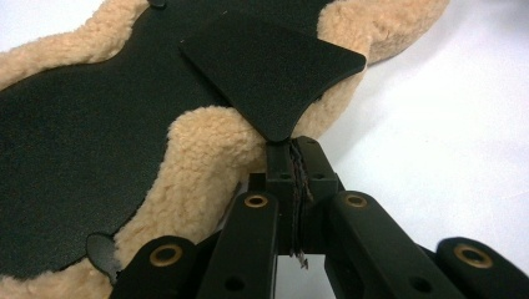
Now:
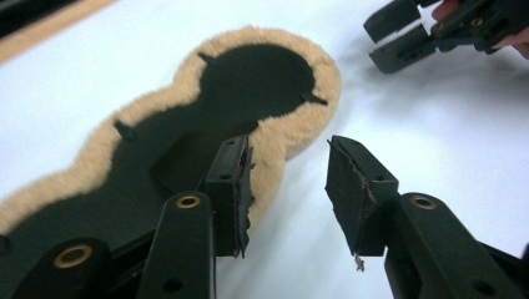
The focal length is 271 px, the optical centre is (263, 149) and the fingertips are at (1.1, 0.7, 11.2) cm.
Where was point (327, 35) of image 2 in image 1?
out of view
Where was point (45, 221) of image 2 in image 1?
[41, 87]
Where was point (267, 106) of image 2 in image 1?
out of view
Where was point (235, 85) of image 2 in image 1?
out of view
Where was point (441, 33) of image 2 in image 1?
out of view
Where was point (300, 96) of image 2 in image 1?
out of view
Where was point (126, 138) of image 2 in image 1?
[153, 5]
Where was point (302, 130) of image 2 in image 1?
[400, 18]
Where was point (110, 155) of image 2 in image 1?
[130, 21]
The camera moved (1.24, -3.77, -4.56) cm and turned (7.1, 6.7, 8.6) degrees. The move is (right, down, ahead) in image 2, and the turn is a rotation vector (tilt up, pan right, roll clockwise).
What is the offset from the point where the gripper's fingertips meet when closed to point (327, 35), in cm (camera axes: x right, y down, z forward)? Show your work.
Same point in image 1: out of view, so can't triangulate
Estimated depth ≈ 28.0 cm
Right of the camera = (x - centre x) × depth / focal length = (327 - 263) × 28.0 / 271 = 6.6 cm
Down from the camera = (y - centre y) × depth / focal length = (35 - 149) × 28.0 / 271 = -11.8 cm
From the fingertips = (right, down, depth) - fingertips = (6.6, -11.8, 28.0) - (1.1, 0.7, 11.2) = (5.5, -12.5, 16.8) cm
Between the fingers? no
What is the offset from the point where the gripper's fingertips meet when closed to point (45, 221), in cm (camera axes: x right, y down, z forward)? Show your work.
Same point in image 1: (41, 87)
Lens distortion: small
Corrected for the turn = (41, 87) rotated by (-7.1, -6.7, -8.6) degrees = (-19, 156)
Shift in y = 156 - 221 = -65 px
Pixels from centre = 156 - 149 = 7 px
Depth = (focal length × move down - pixels from centre × move ahead) / shift = (271 × (-3.77) - 7 × (-4.56)) / (-65) = (-1021.67 - (-31.92)) / (-65) = -989.75 / (-65) = 15.2 cm
Right of the camera ≈ -12.4 cm
Down from the camera ≈ 4.1 cm
From the fingertips = (right, down, depth) - fingertips = (-12.4, 4.1, 15.2) - (1.1, 0.7, 11.2) = (-13.5, 3.4, 4.0) cm
Between the fingers? no
